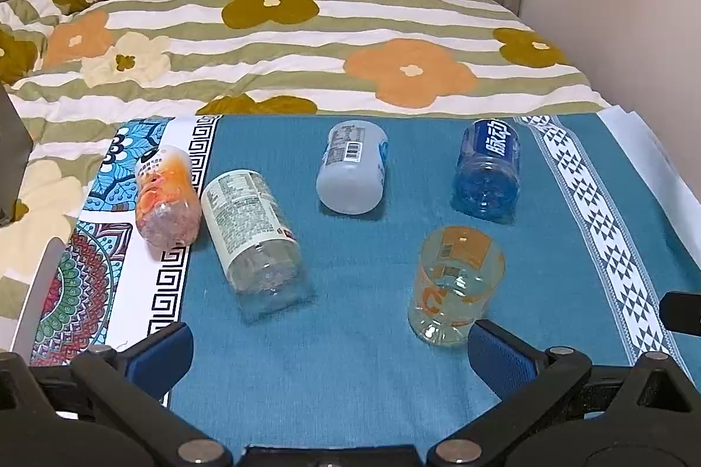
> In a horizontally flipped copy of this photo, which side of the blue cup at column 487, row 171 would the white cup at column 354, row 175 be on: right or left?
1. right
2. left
1.
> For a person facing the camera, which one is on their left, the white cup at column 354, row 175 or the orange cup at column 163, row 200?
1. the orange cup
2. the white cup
2.
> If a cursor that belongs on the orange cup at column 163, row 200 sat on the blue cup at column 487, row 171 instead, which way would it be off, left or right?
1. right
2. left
1.
